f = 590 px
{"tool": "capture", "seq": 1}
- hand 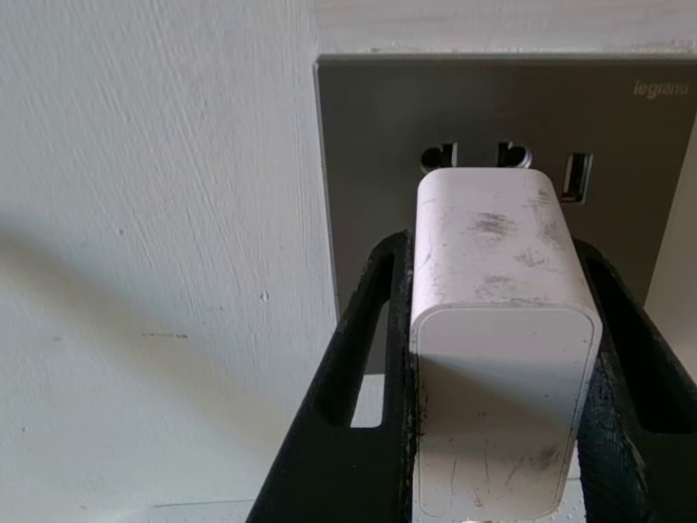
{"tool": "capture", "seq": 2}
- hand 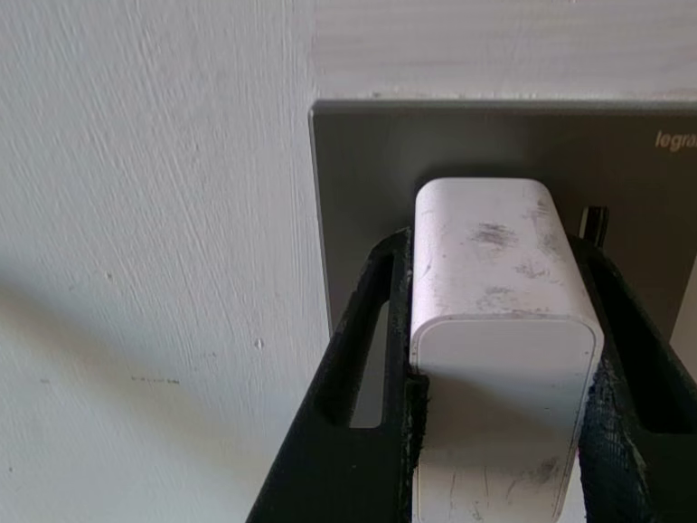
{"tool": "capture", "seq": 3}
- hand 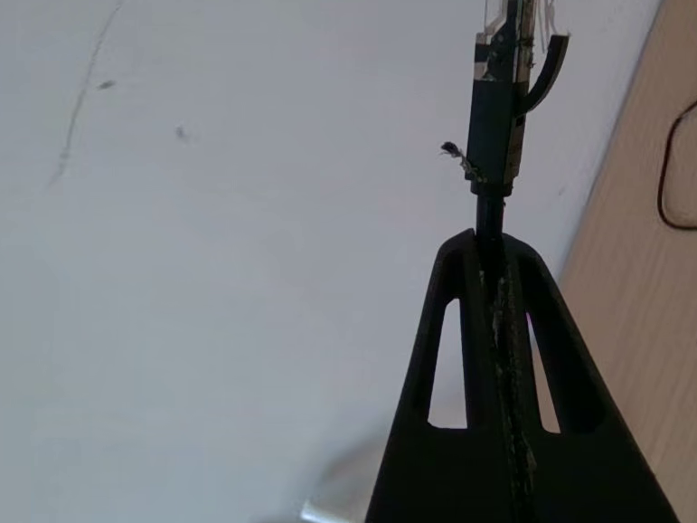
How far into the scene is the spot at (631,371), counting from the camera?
It's roughly 15.9 inches from the lens.
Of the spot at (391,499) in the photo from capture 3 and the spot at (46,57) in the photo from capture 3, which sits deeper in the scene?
The spot at (46,57) in the photo from capture 3 is more distant.
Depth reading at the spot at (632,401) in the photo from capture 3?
It's 15.4 inches away.
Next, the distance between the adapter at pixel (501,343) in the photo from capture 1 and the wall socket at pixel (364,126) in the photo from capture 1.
Looks like 2.6 inches.
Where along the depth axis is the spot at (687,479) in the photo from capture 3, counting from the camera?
Depth: 13.3 inches.
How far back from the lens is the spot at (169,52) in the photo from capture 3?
Roughly 15.2 inches from the viewpoint.
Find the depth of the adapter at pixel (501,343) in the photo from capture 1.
3.5 inches from the camera.
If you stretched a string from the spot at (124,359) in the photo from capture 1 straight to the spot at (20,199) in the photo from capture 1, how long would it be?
Around 2.0 inches, point to point.
